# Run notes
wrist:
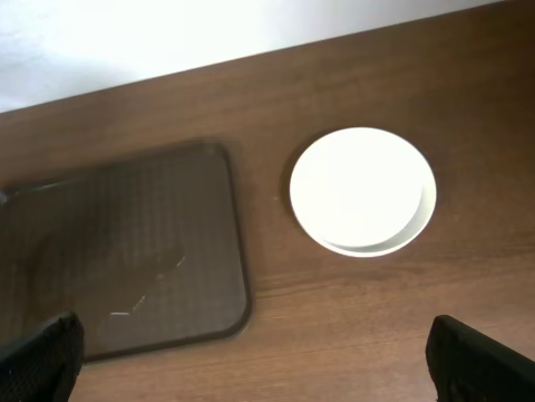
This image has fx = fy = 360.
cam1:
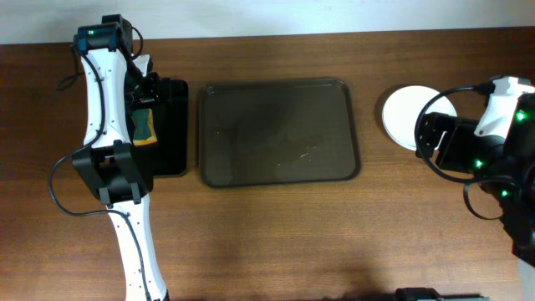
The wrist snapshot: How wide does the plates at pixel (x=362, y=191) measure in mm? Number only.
190

